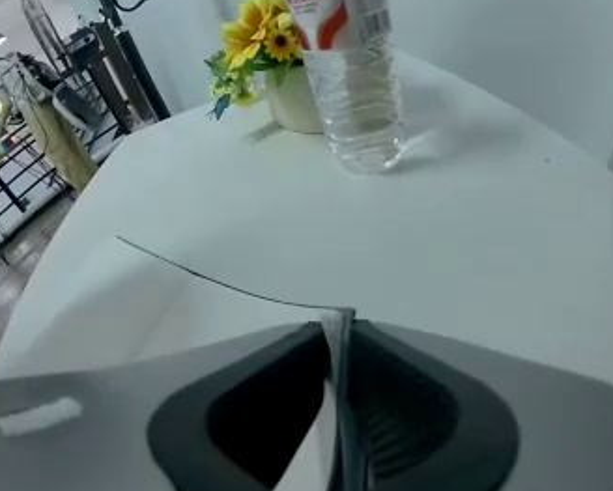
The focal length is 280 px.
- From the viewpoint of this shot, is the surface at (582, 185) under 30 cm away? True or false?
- True
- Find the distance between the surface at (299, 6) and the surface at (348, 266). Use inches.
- 7 in
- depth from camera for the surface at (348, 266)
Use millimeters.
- 180 mm
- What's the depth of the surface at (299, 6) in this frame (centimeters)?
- 14 cm
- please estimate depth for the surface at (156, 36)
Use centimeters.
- 122 cm
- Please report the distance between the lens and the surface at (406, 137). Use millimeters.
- 246 mm
